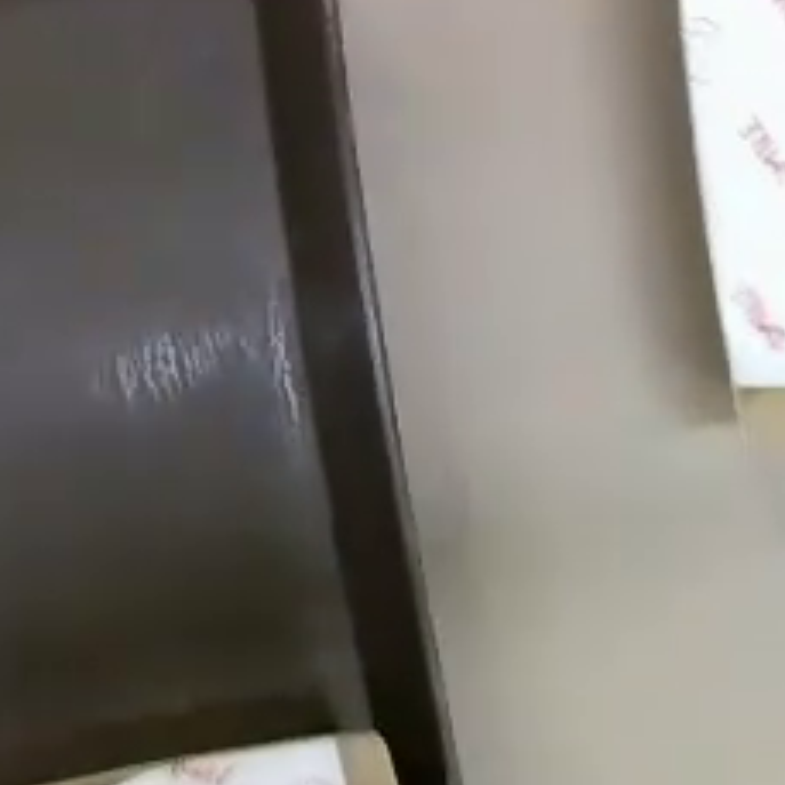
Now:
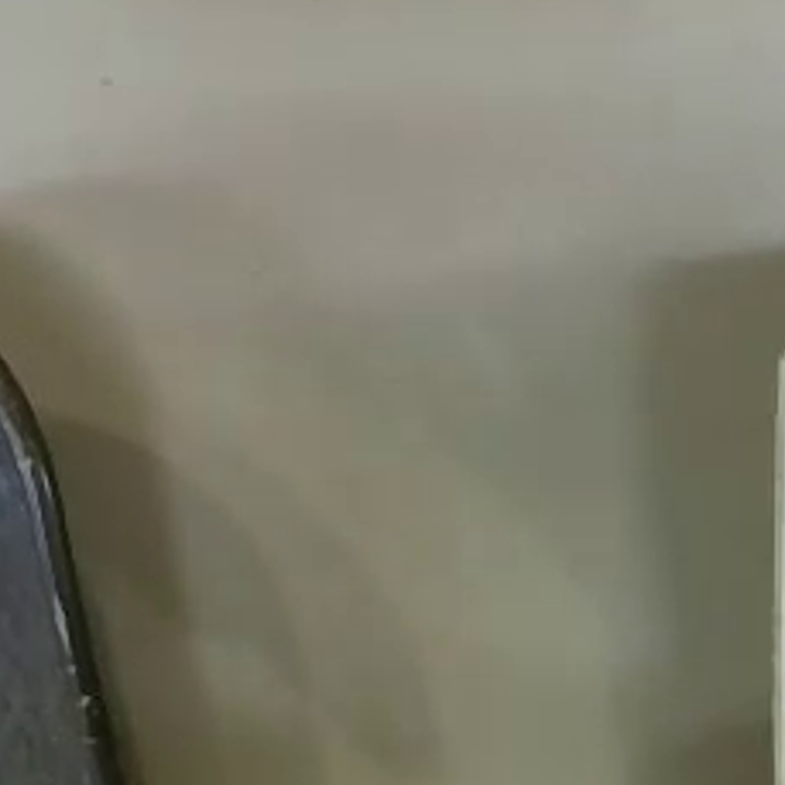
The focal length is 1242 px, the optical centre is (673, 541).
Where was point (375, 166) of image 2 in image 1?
out of view
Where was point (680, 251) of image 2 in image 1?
out of view
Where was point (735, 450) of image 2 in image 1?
out of view
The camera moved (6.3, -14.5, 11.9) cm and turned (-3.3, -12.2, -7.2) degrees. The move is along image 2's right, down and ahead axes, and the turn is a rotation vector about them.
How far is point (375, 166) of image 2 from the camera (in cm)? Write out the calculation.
Same point in image 1: out of view, so can't triangulate
Estimated depth ≈ 14.6 cm
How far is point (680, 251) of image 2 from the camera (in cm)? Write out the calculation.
Same point in image 1: out of view, so can't triangulate
Estimated depth ≈ 15.2 cm
